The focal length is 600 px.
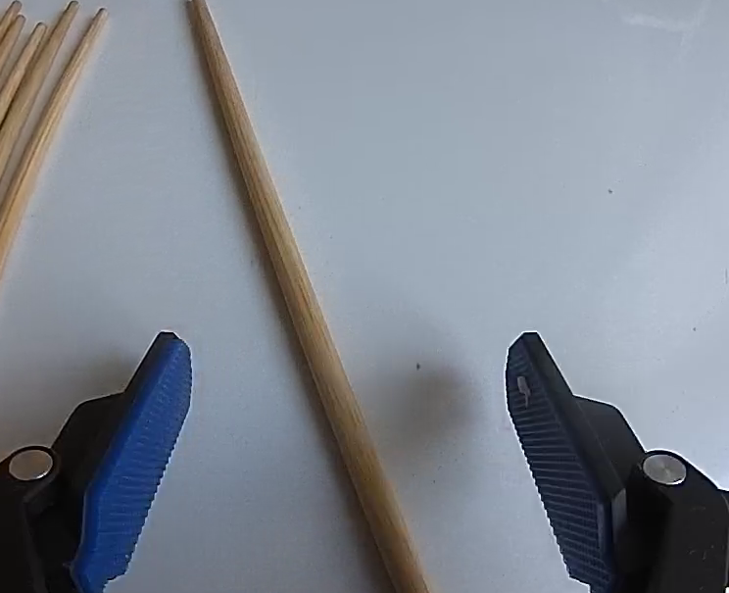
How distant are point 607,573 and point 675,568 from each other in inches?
0.44

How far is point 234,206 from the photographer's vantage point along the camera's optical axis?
0.512ft

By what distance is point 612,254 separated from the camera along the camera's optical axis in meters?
0.155

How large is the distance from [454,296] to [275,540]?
0.232 ft

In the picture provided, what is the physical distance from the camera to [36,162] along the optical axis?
15.6cm

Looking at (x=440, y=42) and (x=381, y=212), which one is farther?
(x=440, y=42)

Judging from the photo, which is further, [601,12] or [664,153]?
[601,12]

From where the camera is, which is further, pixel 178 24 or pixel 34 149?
pixel 178 24

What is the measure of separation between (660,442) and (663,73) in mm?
138

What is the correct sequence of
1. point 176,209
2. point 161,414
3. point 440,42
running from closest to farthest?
point 161,414, point 176,209, point 440,42

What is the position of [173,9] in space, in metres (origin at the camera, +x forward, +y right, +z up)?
(0.196, -0.071, 0.104)

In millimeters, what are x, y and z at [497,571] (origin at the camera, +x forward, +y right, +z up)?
(116, 28, -59)

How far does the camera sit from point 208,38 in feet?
0.602

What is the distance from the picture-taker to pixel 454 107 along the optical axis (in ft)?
0.581

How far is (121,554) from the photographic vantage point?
0.078 m

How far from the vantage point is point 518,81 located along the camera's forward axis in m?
0.184

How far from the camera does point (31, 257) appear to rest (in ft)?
0.476

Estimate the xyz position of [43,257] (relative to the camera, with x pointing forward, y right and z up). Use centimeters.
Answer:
(14.5, -8.6, 0.8)

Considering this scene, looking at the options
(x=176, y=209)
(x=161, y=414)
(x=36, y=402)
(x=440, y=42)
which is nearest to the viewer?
(x=161, y=414)

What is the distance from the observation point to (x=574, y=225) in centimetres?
15.8

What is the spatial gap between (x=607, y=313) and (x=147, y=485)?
0.374ft

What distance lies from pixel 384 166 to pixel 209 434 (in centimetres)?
8.6

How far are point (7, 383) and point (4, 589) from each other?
8.8cm
